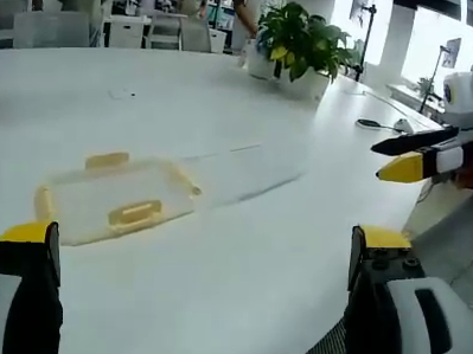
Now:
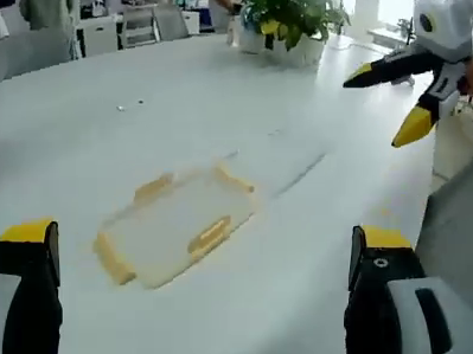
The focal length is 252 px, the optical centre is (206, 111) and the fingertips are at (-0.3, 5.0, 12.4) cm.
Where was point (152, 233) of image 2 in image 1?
[88, 200]
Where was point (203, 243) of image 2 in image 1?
[125, 219]
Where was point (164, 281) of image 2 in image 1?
[81, 241]
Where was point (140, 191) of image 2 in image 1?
[91, 160]
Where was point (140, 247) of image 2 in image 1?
[73, 207]
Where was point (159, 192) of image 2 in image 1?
[111, 169]
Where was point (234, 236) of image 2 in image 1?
[164, 225]
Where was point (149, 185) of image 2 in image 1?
[102, 157]
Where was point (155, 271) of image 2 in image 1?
[75, 230]
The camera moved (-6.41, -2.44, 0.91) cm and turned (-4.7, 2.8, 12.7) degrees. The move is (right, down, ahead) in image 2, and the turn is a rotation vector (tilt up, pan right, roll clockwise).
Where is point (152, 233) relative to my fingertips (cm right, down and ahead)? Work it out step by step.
Match in image 1: (88, 200)
Lens distortion: too large to triangulate
Estimated depth ≈ 25.5 cm
Right of the camera ≈ -6.1 cm
Down from the camera ≈ 13.9 cm
Offset = (right, down, depth) - fingertips = (-6.1, 13.9, 25.5) - (-0.3, 5.0, 12.4) = (-5.8, 8.9, 13.1) cm
Would closing now pinch that exact spot? no
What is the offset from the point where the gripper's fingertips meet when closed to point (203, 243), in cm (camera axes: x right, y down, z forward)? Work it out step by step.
Match in image 1: (125, 219)
Lens distortion: too large to triangulate
Estimated depth ≈ 22.5 cm
Right of the camera ≈ -0.3 cm
Down from the camera ≈ 13.1 cm
Offset = (right, down, depth) - fingertips = (-0.3, 13.1, 22.5) - (-0.3, 5.0, 12.4) = (0.0, 8.1, 10.1) cm
Would closing now pinch that exact spot? no
